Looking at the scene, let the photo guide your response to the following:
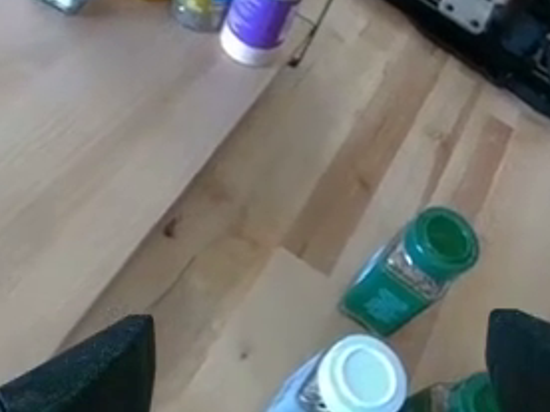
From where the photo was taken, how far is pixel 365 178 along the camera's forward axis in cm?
54.1

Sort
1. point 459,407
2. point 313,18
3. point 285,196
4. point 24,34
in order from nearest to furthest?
point 459,407
point 24,34
point 285,196
point 313,18

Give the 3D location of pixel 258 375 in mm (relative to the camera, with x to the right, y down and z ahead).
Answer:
(-12, 112, 422)

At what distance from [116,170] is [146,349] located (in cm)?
33.0

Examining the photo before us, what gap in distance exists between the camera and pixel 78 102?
0.431 meters

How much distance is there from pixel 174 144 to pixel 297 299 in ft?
0.458

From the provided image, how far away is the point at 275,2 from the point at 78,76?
144mm

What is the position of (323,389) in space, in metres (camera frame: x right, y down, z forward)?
(0.024, 0.092, 0.324)

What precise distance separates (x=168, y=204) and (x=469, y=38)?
39.9 cm

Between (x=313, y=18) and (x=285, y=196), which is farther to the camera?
(x=313, y=18)

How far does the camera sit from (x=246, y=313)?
0.442m

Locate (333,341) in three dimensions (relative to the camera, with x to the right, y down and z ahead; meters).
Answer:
(0.041, 0.095, 0.453)

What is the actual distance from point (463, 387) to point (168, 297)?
0.195 metres

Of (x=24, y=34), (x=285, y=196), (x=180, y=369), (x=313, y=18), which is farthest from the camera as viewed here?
(x=313, y=18)

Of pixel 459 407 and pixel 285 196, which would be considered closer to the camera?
pixel 459 407

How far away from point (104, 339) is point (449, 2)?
0.652m

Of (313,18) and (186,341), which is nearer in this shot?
(186,341)

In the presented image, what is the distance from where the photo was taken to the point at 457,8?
26.34 inches

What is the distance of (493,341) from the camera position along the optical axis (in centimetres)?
10.5

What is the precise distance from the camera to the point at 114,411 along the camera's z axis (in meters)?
0.083

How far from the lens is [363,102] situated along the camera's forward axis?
588 mm

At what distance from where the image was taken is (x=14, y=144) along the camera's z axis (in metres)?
0.399

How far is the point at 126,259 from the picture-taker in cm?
38.4
